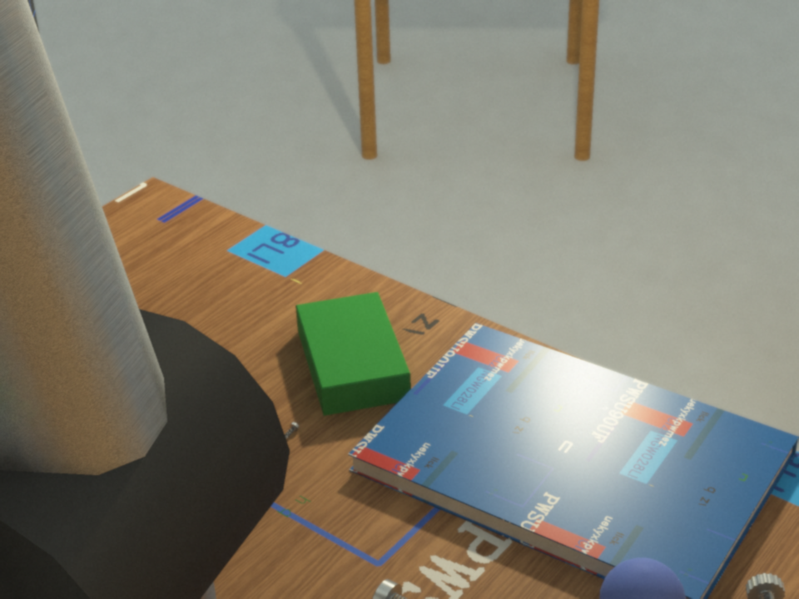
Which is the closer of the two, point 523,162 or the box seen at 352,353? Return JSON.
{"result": "box seen at 352,353"}
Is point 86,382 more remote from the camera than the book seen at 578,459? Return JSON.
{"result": false}
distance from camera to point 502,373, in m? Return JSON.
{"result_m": 0.866}
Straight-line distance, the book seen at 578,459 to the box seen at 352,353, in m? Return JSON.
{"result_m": 0.160}
